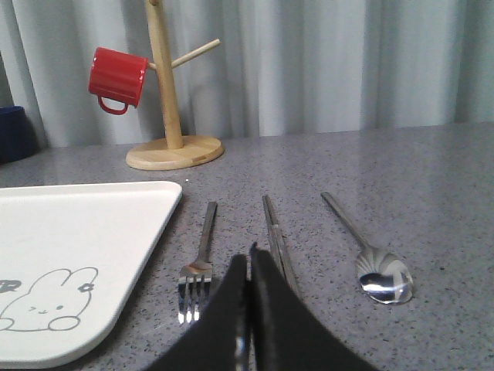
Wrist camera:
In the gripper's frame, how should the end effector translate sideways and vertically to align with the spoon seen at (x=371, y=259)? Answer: 3.7 inches right / 3.7 inches down
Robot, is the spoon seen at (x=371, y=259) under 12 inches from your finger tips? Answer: yes
